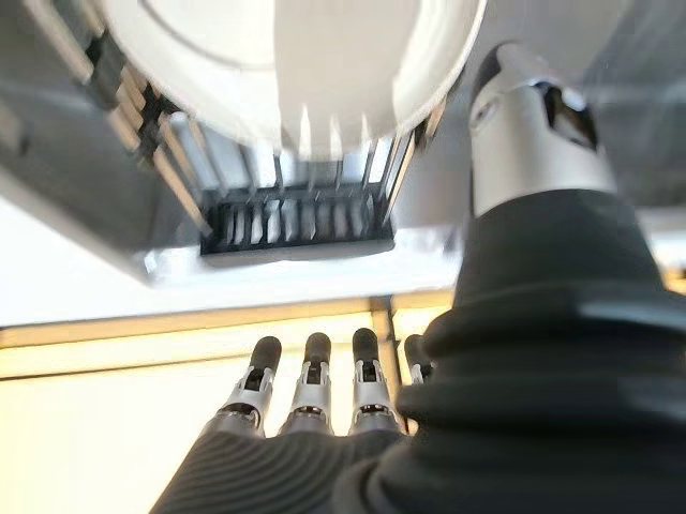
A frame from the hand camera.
<question>Measure the straight-line distance from the surface at (235, 367) to the surface at (44, 203). Give it in centimeters. Leave out the unit.</question>
<answer>30</answer>
<question>Need the farther of the surface at (27, 199) and the surface at (235, 367) from the camera.</question>
<answer>surface at (235, 367)</answer>
<question>For this image, determine the depth of the surface at (452, 119). Give it in centimeters. Leave out the unit.</question>
<answer>41</answer>
<question>Can you tell how far the surface at (344, 327) is from the camera (centimeters)? Leave out the unit.</question>
<answer>47</answer>
<question>Distance from camera to the surface at (44, 203): does it exceed 30 centimeters? Return a boolean.</question>
<answer>false</answer>
